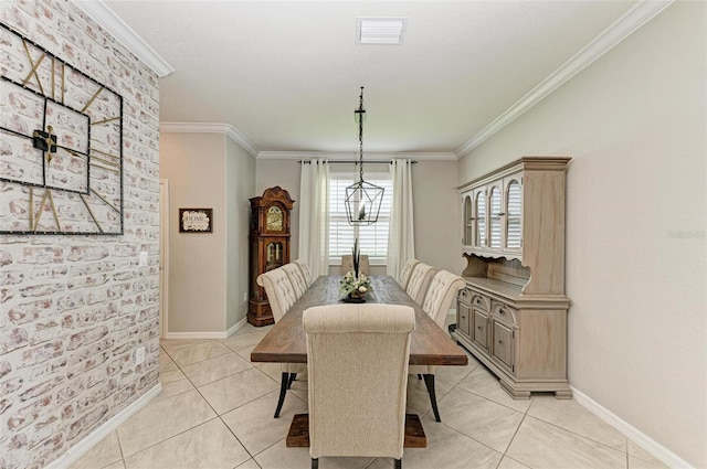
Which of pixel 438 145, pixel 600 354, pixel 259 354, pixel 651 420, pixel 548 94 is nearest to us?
pixel 259 354

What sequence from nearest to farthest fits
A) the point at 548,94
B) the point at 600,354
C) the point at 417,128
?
the point at 600,354, the point at 548,94, the point at 417,128

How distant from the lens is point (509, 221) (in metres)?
2.88

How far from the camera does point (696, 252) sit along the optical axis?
1645 millimetres

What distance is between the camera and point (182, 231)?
12.8 ft

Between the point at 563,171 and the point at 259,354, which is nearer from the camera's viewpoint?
the point at 259,354

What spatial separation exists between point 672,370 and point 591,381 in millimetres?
649

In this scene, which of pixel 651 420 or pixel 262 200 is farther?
pixel 262 200

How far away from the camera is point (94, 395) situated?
196 centimetres

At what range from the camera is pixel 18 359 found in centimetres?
152

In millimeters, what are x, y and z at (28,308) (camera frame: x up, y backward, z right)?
(-375, -1571, -1650)

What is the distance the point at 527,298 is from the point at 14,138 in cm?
339

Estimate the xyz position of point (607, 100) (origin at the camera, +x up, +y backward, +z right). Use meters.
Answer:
(0.95, -2.21, 1.81)

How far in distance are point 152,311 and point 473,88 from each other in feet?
11.2

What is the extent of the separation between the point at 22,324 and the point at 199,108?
101 inches

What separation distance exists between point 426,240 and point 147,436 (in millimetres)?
4241

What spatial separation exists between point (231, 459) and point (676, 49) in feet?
11.4

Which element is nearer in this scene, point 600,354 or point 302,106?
point 600,354

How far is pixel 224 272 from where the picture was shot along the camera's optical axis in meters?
3.93

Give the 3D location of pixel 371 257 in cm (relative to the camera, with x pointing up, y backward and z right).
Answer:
(-39, -520, 31)

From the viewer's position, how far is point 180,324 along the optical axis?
3924 millimetres

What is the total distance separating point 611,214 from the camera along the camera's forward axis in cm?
217

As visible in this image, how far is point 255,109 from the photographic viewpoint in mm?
3379
